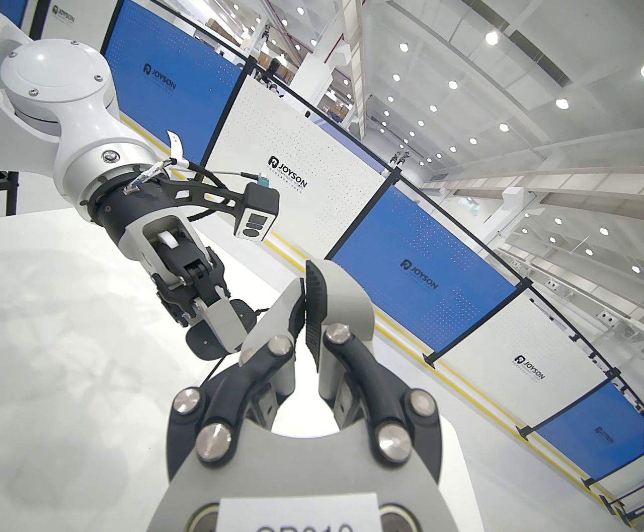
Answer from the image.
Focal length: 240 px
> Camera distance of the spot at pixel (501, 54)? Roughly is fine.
Looking through the camera, the spot at pixel (501, 54) is about 329 cm away.
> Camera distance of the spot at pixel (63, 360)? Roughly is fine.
Looking through the camera, the spot at pixel (63, 360) is about 26 cm away.
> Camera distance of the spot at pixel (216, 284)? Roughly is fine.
Looking through the camera, the spot at pixel (216, 284) is about 19 cm away.
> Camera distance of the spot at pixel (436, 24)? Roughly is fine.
Looking through the camera, the spot at pixel (436, 24) is about 359 cm away.
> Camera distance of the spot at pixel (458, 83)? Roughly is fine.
Looking through the camera, the spot at pixel (458, 83) is about 431 cm away.
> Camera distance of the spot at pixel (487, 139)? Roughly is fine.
Looking through the camera, the spot at pixel (487, 139) is about 506 cm away.
